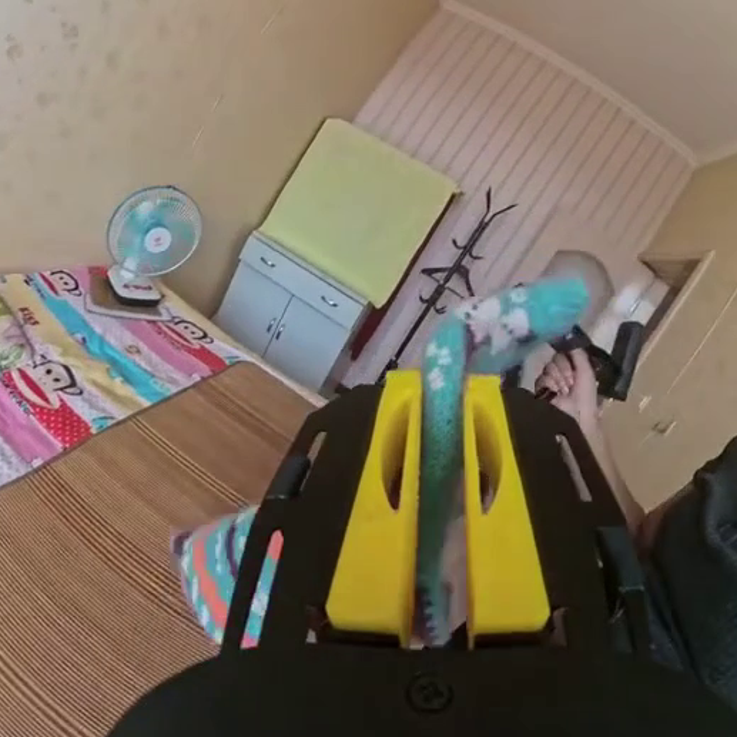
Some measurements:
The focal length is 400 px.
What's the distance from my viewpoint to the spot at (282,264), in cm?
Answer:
About 269.7 centimetres.
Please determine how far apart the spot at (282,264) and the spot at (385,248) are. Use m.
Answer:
About 0.707 metres.
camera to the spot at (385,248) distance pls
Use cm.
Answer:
About 261.7 centimetres.
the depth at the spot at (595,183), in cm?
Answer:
About 253.7 centimetres.
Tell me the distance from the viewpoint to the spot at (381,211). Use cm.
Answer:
About 259.3 centimetres.
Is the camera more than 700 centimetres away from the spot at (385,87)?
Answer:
No.
